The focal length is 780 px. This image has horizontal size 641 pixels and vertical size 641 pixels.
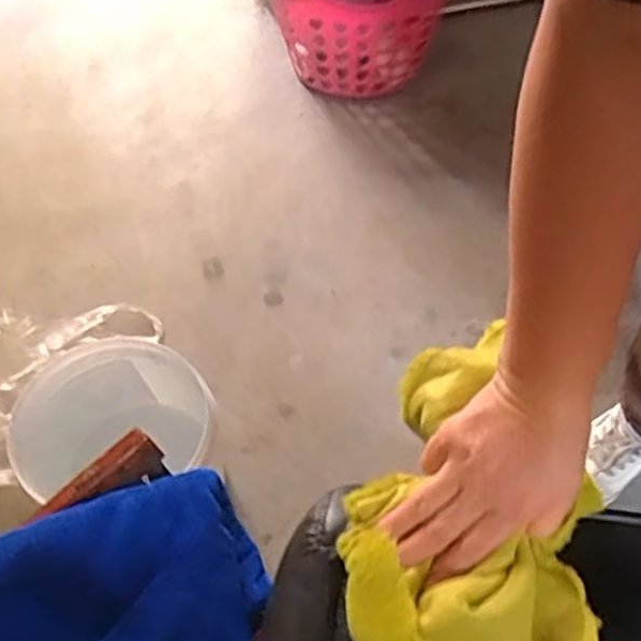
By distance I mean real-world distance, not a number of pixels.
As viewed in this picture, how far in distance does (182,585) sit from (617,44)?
18.93 inches

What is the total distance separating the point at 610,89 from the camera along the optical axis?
0.378 meters

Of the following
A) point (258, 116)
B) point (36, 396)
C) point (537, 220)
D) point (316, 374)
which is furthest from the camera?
point (258, 116)

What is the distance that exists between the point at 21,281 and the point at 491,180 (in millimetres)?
739

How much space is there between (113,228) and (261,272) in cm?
24.6

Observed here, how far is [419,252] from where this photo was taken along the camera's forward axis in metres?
1.210

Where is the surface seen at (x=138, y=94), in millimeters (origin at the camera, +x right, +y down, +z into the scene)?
(-318, -394, 1460)

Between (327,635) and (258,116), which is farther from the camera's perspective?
(258,116)

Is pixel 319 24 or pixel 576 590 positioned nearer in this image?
pixel 576 590

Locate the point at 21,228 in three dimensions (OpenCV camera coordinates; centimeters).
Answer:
(-45.4, -13.5, 125.4)

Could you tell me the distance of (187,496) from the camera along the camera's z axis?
0.643 m

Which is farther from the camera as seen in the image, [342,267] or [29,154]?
[29,154]

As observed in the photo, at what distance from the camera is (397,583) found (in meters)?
0.426

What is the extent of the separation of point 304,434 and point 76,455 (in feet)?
0.932

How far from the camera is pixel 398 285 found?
117.8cm

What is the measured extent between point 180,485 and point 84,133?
0.899m

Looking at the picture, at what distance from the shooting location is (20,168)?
133.5 centimetres

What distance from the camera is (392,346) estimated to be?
1.108 meters

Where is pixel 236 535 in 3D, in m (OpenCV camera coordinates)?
(-0.069, 0.180, 0.642)

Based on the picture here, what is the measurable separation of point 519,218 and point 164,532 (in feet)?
1.257

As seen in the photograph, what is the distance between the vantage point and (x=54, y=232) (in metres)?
1.251

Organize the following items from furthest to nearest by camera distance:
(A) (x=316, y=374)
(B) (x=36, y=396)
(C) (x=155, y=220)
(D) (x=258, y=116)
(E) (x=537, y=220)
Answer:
1. (D) (x=258, y=116)
2. (C) (x=155, y=220)
3. (A) (x=316, y=374)
4. (B) (x=36, y=396)
5. (E) (x=537, y=220)

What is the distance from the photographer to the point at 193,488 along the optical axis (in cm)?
64.8
